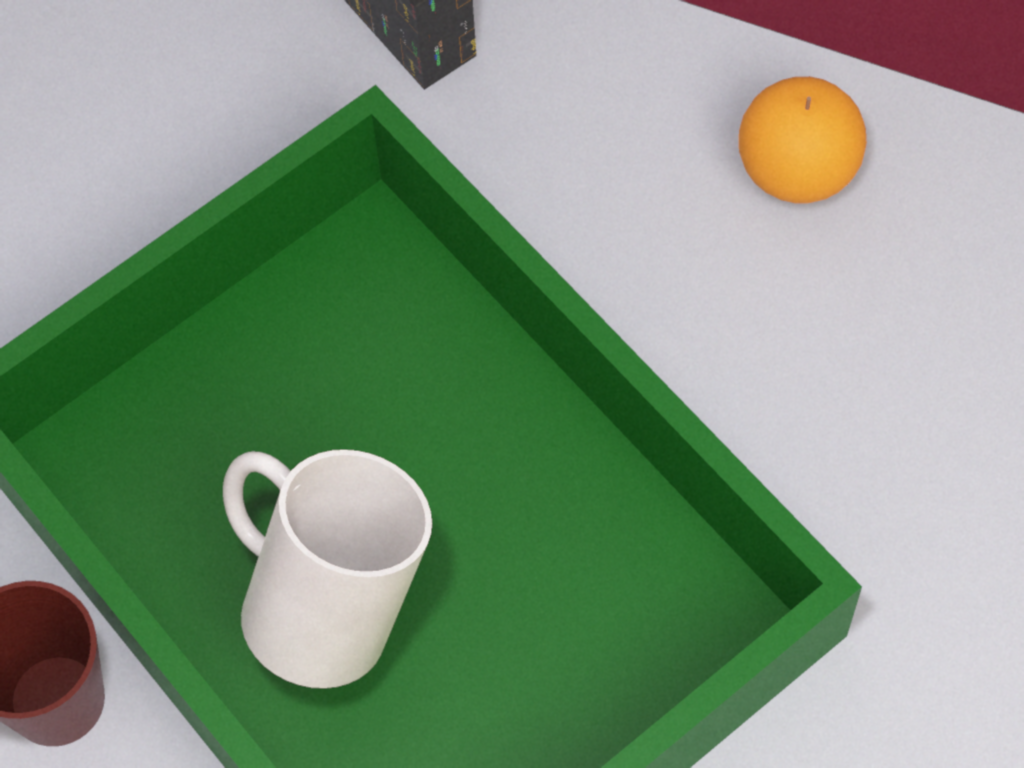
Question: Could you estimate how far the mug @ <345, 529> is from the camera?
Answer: 119 cm from the camera.

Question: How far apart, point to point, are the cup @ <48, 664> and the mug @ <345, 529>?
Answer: Roughly 19 cm in a straight line.

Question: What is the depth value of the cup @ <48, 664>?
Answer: I'd estimate 125 cm.

